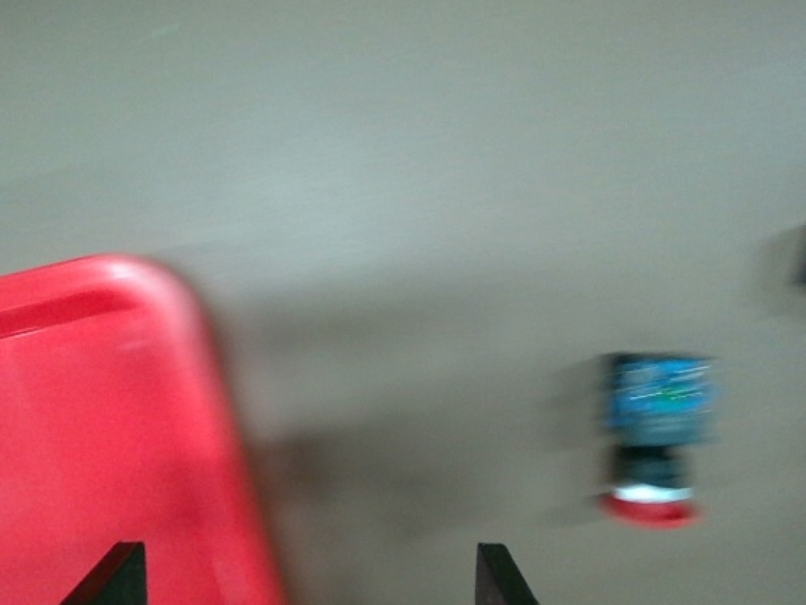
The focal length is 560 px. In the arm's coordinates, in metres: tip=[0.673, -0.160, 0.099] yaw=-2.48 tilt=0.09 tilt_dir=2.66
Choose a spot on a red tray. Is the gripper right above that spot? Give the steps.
Red tray: pixel (57, 416)
Where the gripper would land: (318, 438)
Gap right in the image ≈ -0.121 m
Gap up in the image ≈ 0.013 m
Image right, in the arm's axes = (cos(yaw), sin(yaw)) = (cos(-2.48), sin(-2.48)) = (-0.789, -0.614)
Image up, in the arm's axes = (-sin(yaw), cos(yaw)) = (0.614, -0.789)
Move = gap right × image right + gap up × image up = -0.121 × (-0.789, -0.614) + 0.013 × (0.614, -0.789) = (0.103, 0.064) m
New position = tip + move = (0.673, -0.160) + (0.103, 0.064) = (0.776, -0.096) m
Length of the move = √(0.103² + 0.064²) = 0.121 m
Lined up (within 0.02 m)? 0.121 ≥ 0.02, so no
